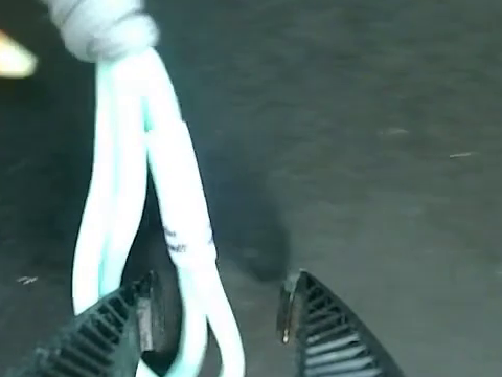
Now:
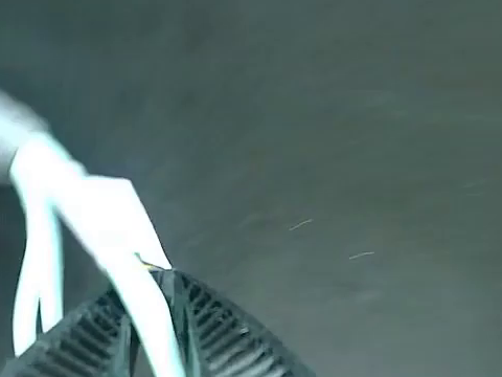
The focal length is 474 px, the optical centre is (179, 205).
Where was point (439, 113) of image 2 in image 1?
out of view
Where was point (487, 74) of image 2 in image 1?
out of view
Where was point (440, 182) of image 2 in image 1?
out of view
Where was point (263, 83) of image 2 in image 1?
out of view
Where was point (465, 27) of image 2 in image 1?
out of view
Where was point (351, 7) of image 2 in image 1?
out of view
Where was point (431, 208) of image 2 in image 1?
out of view
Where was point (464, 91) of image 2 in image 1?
out of view
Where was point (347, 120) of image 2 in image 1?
out of view
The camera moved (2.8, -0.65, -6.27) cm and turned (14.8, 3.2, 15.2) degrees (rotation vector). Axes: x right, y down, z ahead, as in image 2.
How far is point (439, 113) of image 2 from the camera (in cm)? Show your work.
In image 1: out of view, so can't triangulate
Depth by eye ≈ 22.0 cm
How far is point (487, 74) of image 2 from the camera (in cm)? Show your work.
In image 1: out of view, so can't triangulate
Depth by eye ≈ 22.6 cm
